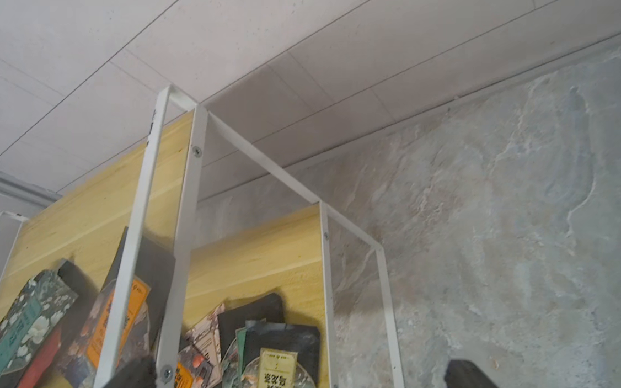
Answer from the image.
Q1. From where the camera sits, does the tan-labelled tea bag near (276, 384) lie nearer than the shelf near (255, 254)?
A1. yes

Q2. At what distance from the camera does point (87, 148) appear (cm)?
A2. about 66.8 cm

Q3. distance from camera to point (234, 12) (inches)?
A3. about 16.7 in

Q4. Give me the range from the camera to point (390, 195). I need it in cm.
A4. about 54.5 cm

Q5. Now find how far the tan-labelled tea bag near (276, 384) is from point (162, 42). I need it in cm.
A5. about 39.5 cm

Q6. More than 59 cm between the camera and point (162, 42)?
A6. no

